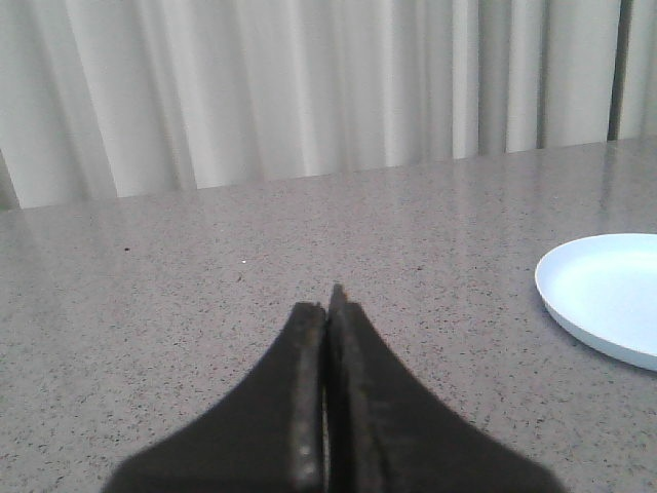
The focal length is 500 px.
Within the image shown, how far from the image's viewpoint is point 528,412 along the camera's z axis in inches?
12.41

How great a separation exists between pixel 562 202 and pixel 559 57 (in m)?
0.302

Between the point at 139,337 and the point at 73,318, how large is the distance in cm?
8.6

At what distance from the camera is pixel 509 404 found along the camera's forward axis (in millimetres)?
323

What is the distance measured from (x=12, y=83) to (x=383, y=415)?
852 millimetres

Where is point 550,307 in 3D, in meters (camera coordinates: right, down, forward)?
(0.168, 0.063, 0.383)

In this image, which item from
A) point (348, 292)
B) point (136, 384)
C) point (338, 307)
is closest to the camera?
point (338, 307)

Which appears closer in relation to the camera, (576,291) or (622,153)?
(576,291)

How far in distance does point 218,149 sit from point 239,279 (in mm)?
338

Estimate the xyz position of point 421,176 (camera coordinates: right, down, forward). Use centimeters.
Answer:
(13.7, -7.1, 74.7)

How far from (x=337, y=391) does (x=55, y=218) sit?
2.516 ft

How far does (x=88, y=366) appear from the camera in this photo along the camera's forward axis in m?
0.407

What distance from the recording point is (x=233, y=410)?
0.073m

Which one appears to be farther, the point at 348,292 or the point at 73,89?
the point at 73,89

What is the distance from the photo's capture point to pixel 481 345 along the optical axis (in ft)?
1.236

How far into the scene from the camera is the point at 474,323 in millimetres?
404

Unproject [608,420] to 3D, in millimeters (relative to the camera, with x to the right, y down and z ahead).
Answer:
(166, 117, 303)

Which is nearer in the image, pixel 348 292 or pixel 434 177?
pixel 348 292

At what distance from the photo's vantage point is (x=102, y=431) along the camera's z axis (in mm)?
339

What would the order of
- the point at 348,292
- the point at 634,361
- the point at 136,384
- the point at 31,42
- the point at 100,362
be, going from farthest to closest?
the point at 31,42 → the point at 348,292 → the point at 100,362 → the point at 136,384 → the point at 634,361

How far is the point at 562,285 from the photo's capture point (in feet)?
1.405

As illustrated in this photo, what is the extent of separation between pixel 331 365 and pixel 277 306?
1.166 feet

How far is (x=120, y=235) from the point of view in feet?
2.154
